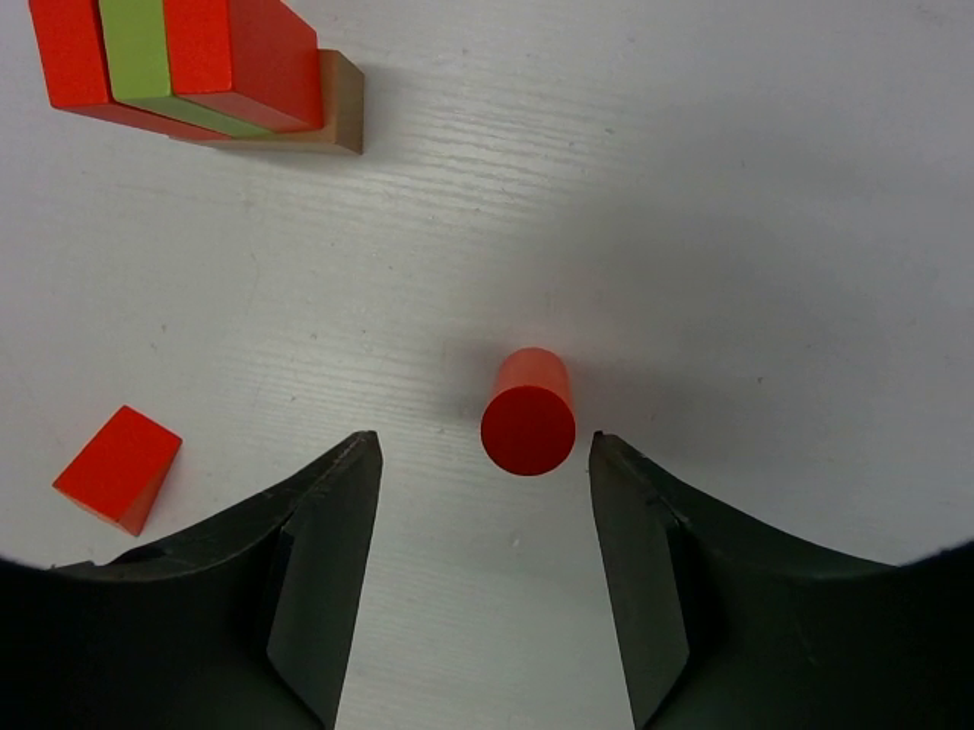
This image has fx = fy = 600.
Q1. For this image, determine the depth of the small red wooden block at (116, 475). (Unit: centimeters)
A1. Roughly 20.4 cm from the viewpoint.

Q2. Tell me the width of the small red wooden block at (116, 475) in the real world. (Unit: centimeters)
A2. I'd estimate 2.8 cm.

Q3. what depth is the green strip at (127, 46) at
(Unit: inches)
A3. Depth: 4.5 in.

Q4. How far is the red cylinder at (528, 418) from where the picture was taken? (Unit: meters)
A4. I'd estimate 0.149 m.

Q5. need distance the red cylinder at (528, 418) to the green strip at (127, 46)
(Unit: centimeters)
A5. Roughly 11.6 cm in a straight line.

